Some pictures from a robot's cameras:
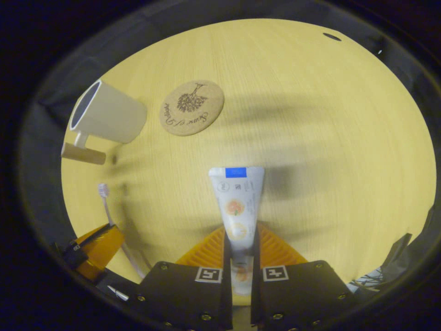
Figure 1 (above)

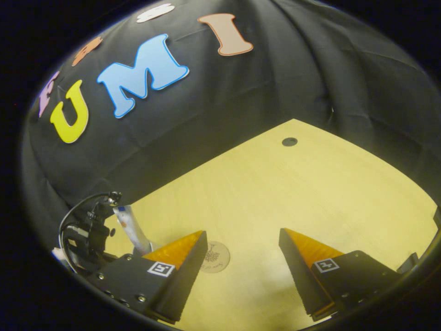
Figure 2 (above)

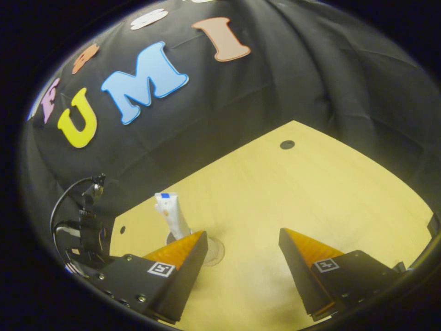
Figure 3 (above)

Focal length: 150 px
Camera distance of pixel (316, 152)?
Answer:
403 mm.
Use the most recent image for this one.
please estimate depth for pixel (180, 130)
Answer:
602 mm.
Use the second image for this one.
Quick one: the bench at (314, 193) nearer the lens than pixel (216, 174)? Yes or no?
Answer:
Yes.
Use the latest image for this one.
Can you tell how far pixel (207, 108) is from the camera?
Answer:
569 mm.
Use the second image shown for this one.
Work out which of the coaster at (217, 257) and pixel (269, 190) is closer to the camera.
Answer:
The coaster at (217, 257).
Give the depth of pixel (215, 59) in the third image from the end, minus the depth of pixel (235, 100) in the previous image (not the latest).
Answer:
-369 mm.
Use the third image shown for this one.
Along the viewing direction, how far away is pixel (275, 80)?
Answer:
528 mm.
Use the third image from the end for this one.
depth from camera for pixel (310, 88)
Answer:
137 mm.
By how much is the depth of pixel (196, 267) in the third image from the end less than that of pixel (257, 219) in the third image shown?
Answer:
250 mm.
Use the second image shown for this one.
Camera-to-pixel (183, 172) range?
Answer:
680 mm.
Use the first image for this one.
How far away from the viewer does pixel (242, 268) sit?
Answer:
106 mm.
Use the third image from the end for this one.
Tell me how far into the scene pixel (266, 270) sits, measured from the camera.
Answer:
61 mm.
